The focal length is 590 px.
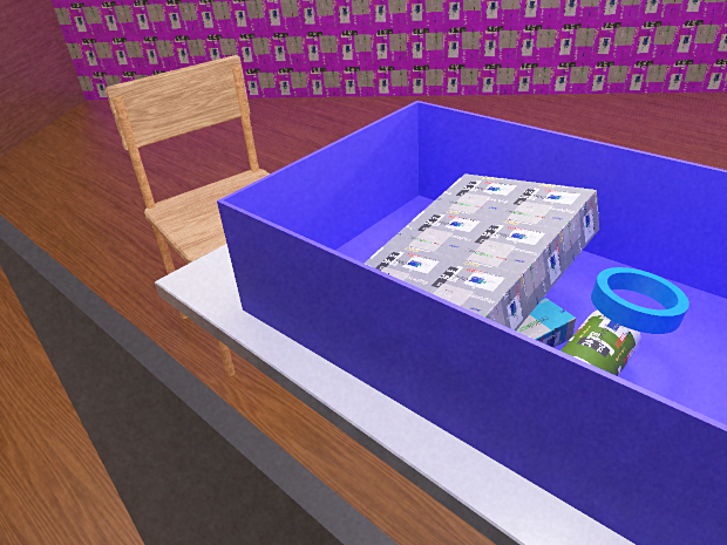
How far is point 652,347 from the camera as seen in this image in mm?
700

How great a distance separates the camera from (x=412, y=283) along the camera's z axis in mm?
681

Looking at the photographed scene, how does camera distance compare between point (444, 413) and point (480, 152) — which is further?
point (480, 152)

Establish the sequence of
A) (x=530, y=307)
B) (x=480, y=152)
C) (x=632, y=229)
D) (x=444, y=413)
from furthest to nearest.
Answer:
(x=480, y=152), (x=632, y=229), (x=530, y=307), (x=444, y=413)

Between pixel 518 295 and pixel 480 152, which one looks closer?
pixel 518 295

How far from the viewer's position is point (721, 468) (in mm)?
415

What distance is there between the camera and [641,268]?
822 millimetres

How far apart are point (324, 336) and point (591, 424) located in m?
0.323

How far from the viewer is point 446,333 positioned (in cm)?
54.6

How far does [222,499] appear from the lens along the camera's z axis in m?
0.486

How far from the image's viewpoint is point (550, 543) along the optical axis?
51.8cm

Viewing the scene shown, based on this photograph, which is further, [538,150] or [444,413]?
[538,150]

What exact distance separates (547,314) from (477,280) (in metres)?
0.119

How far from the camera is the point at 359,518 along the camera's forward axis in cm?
34.3

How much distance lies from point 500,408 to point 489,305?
113mm

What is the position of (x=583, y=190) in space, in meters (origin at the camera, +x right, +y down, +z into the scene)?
(0.273, -0.102, 0.735)

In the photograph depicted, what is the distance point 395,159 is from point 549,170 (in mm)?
241

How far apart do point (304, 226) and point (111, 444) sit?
387 millimetres

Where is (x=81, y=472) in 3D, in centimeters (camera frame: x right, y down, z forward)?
(-78.2, 55.6, 164.7)

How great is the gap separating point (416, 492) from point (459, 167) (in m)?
0.936

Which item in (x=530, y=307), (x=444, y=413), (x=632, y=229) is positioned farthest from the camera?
(x=632, y=229)

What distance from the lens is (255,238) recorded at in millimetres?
697

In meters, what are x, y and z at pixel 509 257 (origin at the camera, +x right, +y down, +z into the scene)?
(0.165, -0.017, 0.669)
